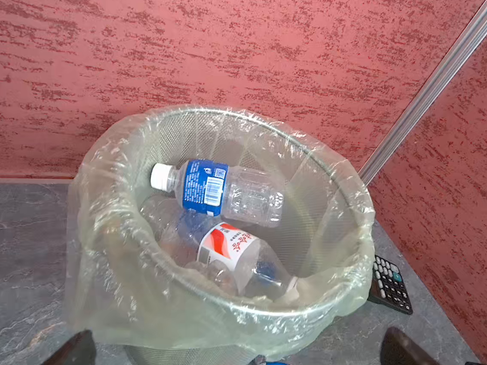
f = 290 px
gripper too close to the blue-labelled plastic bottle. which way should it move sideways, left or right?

right

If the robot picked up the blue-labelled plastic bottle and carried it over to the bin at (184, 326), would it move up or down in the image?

down

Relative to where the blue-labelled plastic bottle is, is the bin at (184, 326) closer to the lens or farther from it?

closer

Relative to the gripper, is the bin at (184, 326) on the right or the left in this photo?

left

